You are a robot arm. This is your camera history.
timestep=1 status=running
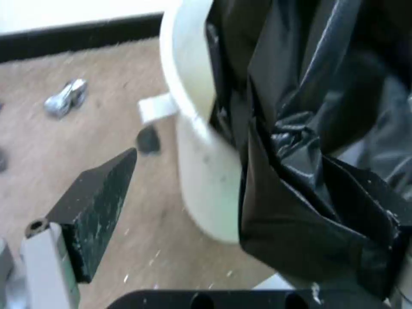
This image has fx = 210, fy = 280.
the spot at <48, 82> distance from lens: 20 inches
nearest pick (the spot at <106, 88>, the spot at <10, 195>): the spot at <10, 195>
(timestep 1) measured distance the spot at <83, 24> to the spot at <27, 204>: 13 inches
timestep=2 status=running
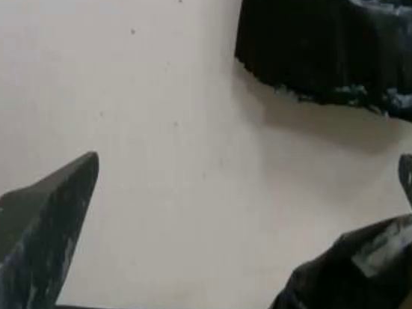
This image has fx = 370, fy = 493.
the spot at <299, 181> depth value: 24 inches
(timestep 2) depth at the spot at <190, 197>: 24 inches
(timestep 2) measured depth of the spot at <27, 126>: 22 inches
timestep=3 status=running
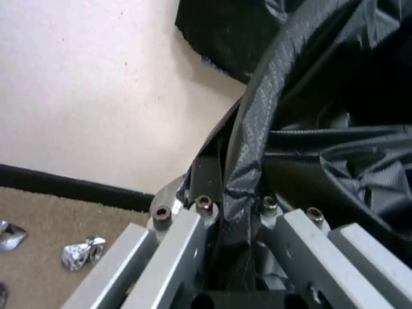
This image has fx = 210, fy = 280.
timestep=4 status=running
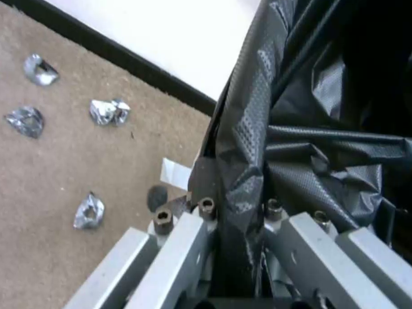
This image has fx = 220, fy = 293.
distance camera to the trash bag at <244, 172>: 4 inches
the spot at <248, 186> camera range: 4 inches
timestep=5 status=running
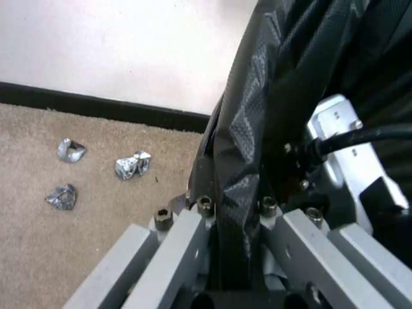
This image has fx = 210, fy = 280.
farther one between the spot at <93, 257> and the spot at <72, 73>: the spot at <72, 73>
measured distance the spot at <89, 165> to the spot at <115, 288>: 22 inches
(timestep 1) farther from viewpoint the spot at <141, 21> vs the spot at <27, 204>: the spot at <141, 21>
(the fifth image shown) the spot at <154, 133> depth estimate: 25 inches
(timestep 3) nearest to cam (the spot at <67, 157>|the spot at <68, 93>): the spot at <68, 93>
